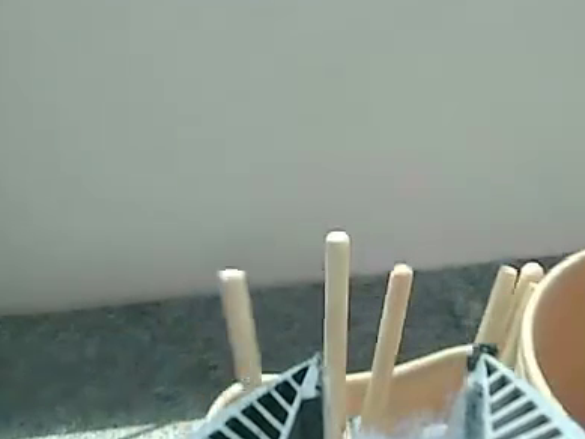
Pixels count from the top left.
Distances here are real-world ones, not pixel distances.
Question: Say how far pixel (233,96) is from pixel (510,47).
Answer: Approximately 155 millimeters

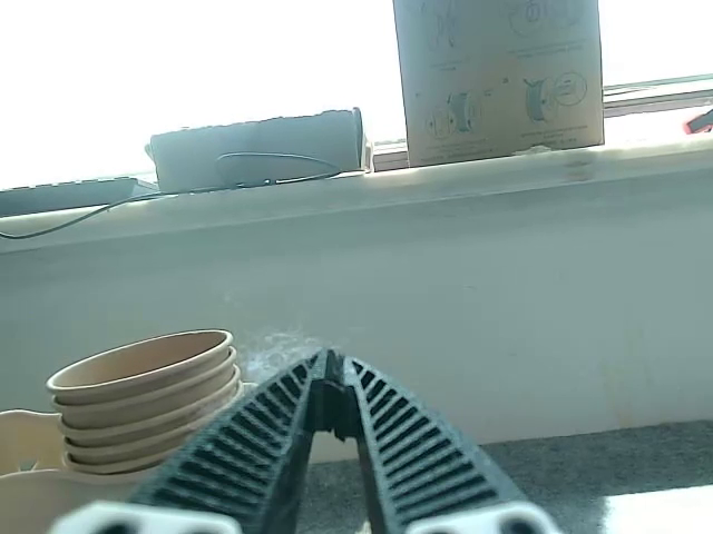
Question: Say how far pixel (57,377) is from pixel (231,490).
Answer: Approximately 167 millimeters

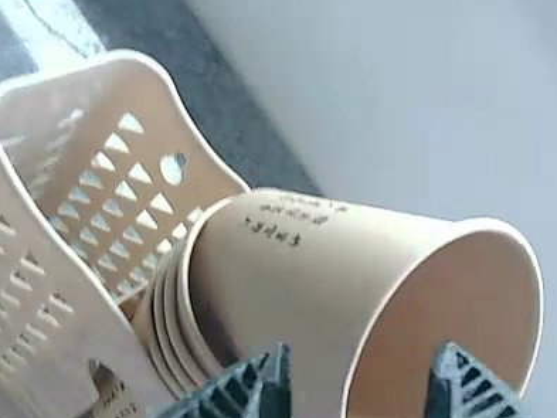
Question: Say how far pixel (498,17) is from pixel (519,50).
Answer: Approximately 24 millimeters

